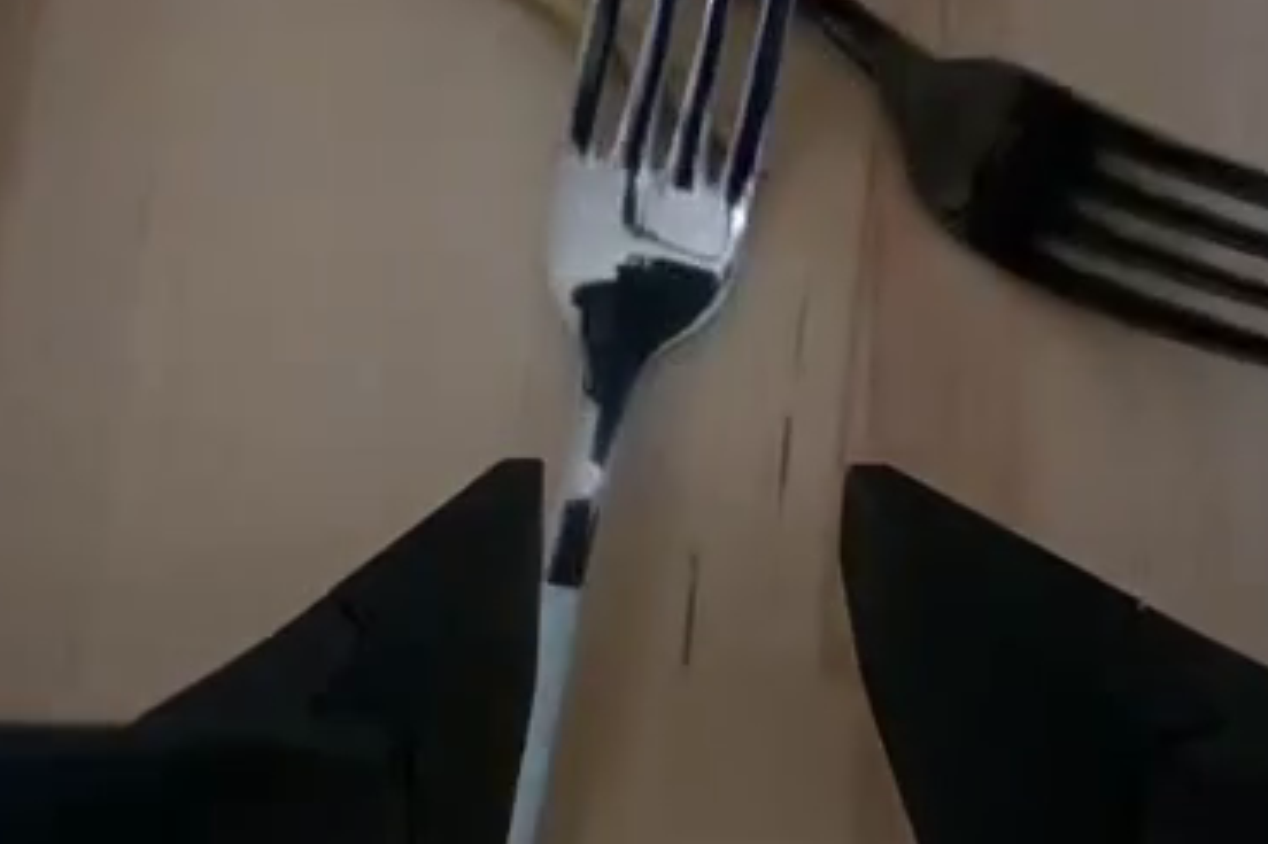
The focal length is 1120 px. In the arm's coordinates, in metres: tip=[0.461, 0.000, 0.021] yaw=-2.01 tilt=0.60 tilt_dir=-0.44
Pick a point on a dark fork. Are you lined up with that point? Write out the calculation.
Dark fork: pixel (1011, 146)
Where the gripper would land if it went straight down: (695, 543)
Offset right in the picture: about 0.040 m
Offset up in the picture: about 0.049 m
Picture right, in the arm's axes = (cos(yaw), sin(yaw)) = (cos(-2.01), sin(-2.01)) = (-0.425, -0.905)
Picture up, in the arm's axes = (-sin(yaw), cos(yaw)) = (0.905, -0.425)
Move = offset right * picture right + offset up * picture up = 0.040 * (-0.425, -0.905) + 0.049 * (0.905, -0.425) = (0.027, -0.057) m
Target = tip + move = (0.461, 0.000) + (0.027, -0.057) = (0.488, -0.057) m
Length of the move = sqrt(0.027^2 + (-0.057)^2) = 0.063 m
Lined up (within 0.02 m)? 0.063 >= 0.02, so no
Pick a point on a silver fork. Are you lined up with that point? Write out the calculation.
Silver fork: pixel (652, 194)
Where the gripper would land if it went straight down: (695, 543)
Offset right in the picture: about -0.006 m
Offset up in the picture: about 0.043 m
Picture right, in the arm's axes = (cos(yaw), sin(yaw)) = (cos(-2.01), sin(-2.01)) = (-0.425, -0.905)
Picture up, in the arm's axes = (-sin(yaw), cos(yaw)) = (0.905, -0.425)
Move = offset right * picture right + offset up * picture up = -0.006 * (-0.425, -0.905) + 0.043 * (0.905, -0.425) = (0.041, -0.013) m
Target = tip + move = (0.461, 0.000) + (0.041, -0.013) = (0.502, -0.013) m
Length of the move = sqrt(0.041^2 + (-0.013)^2) = 0.043 m
Lined up (within 0.02 m)? 0.043 >= 0.02, so no
